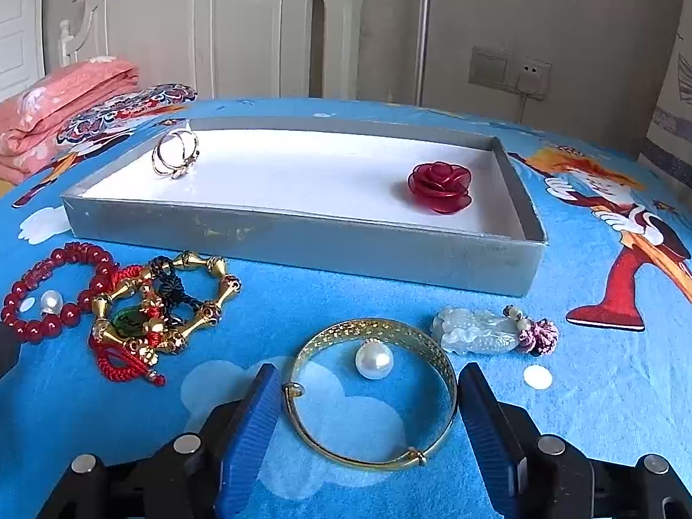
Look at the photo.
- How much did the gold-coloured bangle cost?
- The photo doesn't show what the bangle cost, so I can't tell.
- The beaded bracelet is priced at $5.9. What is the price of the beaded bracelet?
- $5.9
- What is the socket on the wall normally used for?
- Plugging in electrical devices.
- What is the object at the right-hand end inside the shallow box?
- It is a dark red, rose-shaped ornament.
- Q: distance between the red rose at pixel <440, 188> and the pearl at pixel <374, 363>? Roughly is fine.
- They're about 14 cm apart.
